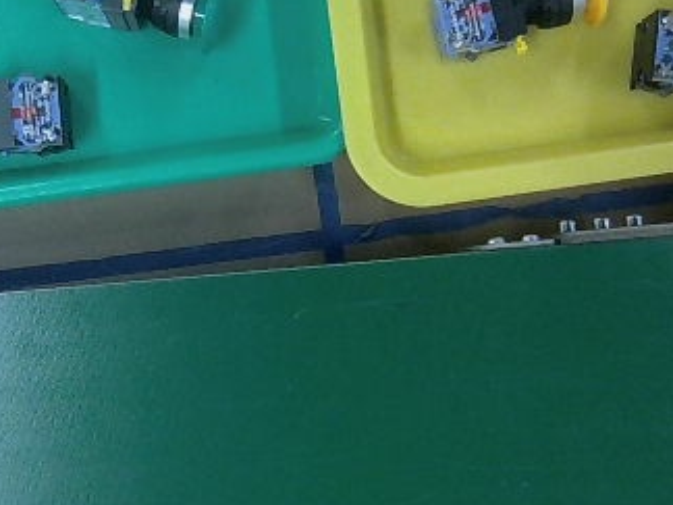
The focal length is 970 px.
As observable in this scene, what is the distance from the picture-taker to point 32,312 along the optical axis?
410 millimetres

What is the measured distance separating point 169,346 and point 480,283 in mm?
137

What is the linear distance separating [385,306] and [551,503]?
0.112 metres

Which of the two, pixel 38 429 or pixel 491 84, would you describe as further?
pixel 491 84

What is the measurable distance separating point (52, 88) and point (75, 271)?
0.299 ft

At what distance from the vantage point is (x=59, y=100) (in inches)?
17.87

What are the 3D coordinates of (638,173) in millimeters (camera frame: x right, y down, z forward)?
(140, -36, 478)

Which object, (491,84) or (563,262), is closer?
(563,262)

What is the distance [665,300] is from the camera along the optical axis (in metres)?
0.433

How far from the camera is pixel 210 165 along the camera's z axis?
463mm

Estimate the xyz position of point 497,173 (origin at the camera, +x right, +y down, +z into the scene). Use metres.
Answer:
(0.074, -0.036, 0.470)

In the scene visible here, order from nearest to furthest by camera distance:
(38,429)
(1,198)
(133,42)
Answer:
(38,429) < (1,198) < (133,42)

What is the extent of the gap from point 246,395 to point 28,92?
0.178 m

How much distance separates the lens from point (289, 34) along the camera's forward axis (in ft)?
1.610

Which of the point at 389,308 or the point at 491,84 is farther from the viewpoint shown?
the point at 491,84

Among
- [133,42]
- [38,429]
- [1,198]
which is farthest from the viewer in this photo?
[133,42]

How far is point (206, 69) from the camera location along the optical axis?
0.488m

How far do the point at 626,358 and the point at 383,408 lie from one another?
10.6cm

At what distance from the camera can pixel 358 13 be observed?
1.531 feet

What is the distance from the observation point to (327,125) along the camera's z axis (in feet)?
1.565

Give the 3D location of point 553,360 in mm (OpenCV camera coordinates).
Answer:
(93, 47, 428)

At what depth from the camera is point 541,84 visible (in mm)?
503

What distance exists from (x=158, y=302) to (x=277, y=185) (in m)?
0.105
